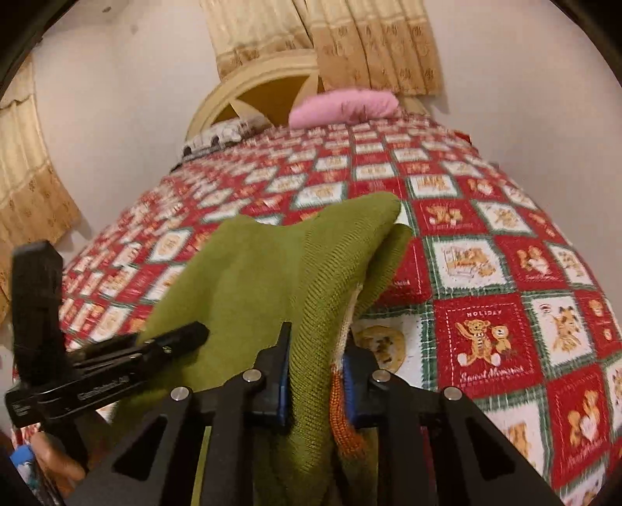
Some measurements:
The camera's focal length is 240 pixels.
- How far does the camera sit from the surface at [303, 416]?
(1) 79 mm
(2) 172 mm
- (1) 79 mm
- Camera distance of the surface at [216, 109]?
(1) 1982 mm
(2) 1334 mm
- (2) 1334 mm
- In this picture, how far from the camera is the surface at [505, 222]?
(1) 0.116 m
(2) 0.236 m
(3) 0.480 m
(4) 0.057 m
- (2) 0.236 m
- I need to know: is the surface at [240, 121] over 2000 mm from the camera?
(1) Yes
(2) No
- (2) No
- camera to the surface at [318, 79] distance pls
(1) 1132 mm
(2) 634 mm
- (1) 1132 mm
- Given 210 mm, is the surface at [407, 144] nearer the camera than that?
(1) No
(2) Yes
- (1) No
